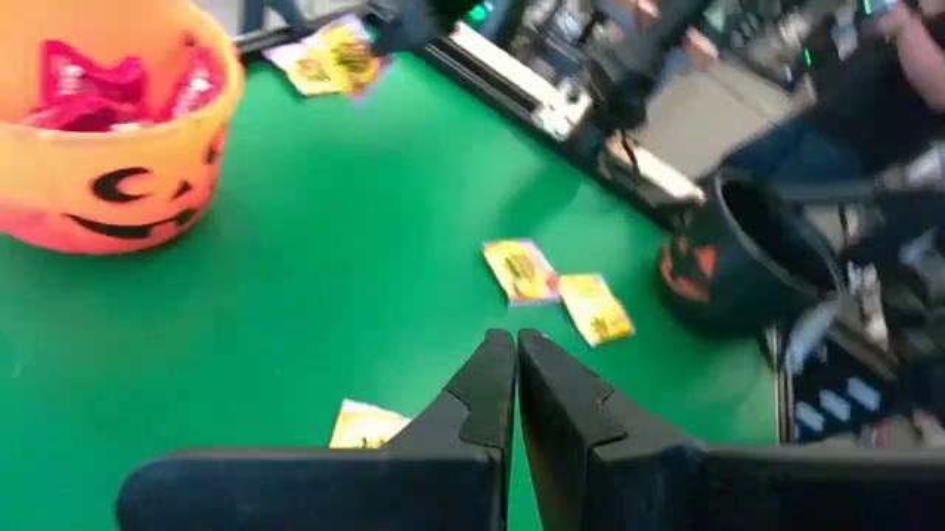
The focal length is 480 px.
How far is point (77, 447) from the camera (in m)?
0.273
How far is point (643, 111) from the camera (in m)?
0.603
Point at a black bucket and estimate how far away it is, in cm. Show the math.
Pixel: (746, 266)
Edges: (684, 223), (798, 312)
Apparent span = sqrt((798 - 684)^2 + (312 - 223)^2) = 145 px
Actual span: about 14.2 cm
Distance from the camera = focal length * actual span / apparent span = 480 * 14.2 / 145 = 47.0 cm
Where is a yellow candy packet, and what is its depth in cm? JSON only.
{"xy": [523, 272], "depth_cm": 50.2}
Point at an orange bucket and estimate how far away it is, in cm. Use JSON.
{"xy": [152, 162], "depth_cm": 27.7}
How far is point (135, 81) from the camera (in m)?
0.368
